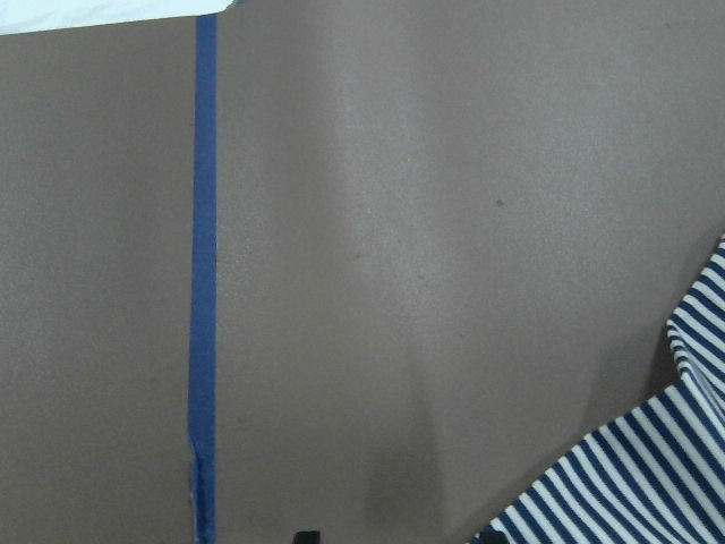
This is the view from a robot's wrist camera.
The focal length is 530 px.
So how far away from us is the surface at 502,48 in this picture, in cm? About 24.3cm from the camera.
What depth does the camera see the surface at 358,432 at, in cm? Approximately 18.8cm.
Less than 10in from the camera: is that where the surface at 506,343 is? Yes.
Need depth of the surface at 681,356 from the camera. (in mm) The surface at 681,356 sits about 185mm away.
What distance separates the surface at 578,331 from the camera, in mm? The surface at 578,331 sits about 198mm away.
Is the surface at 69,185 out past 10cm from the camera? Yes.
